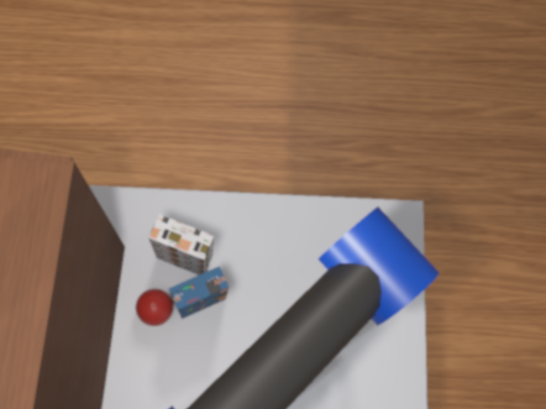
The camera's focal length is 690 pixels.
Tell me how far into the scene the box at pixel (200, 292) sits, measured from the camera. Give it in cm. around 107.3 cm
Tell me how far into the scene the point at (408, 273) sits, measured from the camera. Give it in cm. around 73.7 cm
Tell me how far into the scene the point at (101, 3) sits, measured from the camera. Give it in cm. around 207.2 cm
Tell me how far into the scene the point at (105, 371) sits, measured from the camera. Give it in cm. around 116.7 cm
